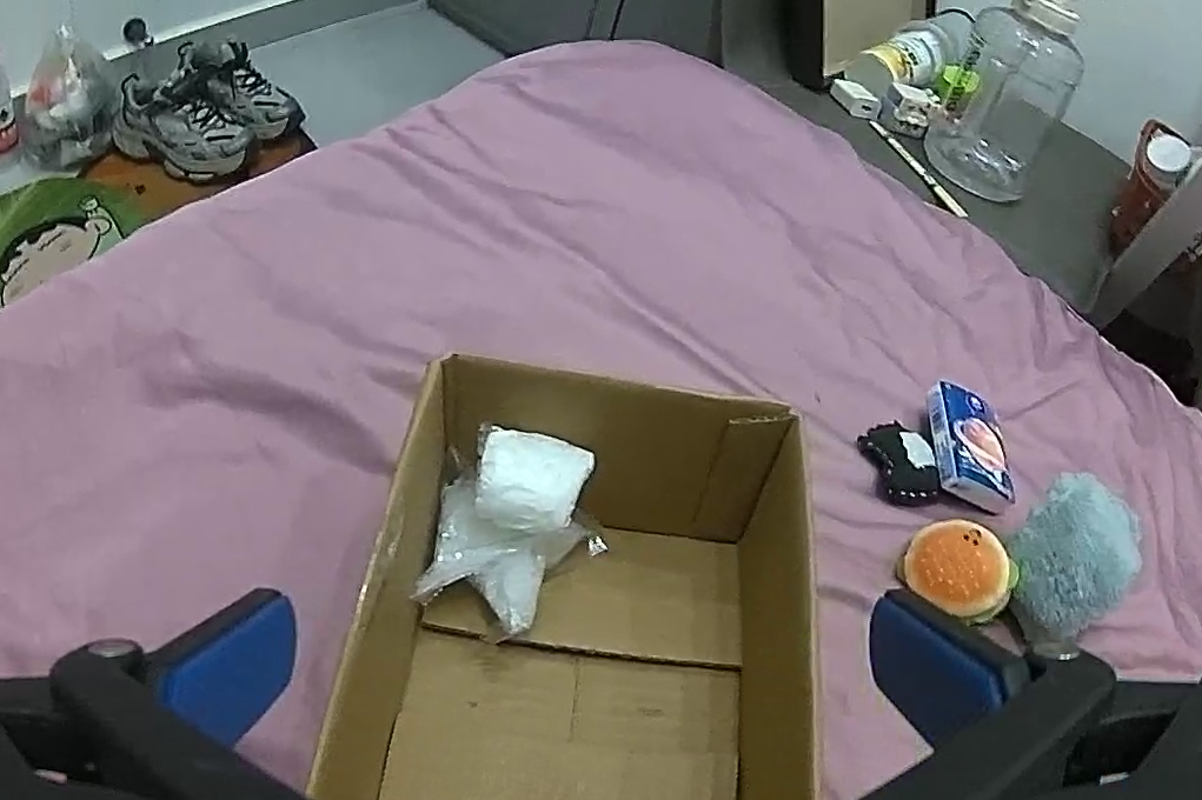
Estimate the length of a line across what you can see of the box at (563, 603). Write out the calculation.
Physical span ≈ 15.6 cm
Edge pixels: (358, 601), (814, 607)
Apparent span = √((814 − 358)² + (607 − 601)²) = 456 px
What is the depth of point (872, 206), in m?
0.63
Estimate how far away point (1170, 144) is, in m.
0.68
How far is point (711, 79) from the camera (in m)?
0.71
